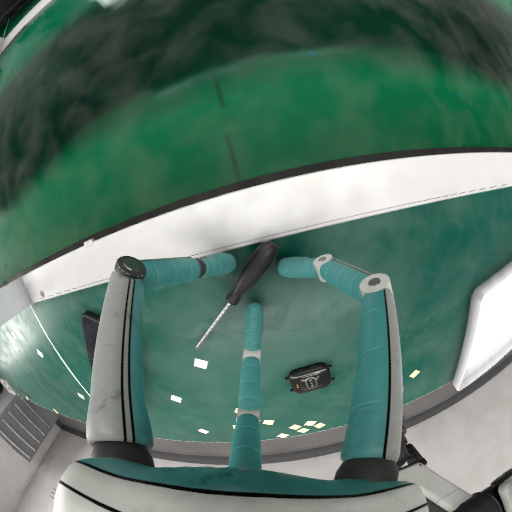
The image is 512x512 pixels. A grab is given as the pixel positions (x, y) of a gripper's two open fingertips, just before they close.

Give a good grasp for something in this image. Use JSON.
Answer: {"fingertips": [[302, 359], [315, 391]]}

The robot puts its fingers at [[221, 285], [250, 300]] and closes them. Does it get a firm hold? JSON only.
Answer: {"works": true}

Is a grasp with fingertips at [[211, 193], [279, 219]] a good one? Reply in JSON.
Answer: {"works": false, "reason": "misses"}

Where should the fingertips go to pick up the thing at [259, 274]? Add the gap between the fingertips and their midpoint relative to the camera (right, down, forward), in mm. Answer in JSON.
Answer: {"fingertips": [[219, 266], [266, 295]], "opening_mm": 45, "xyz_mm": [-10, 20, 180]}

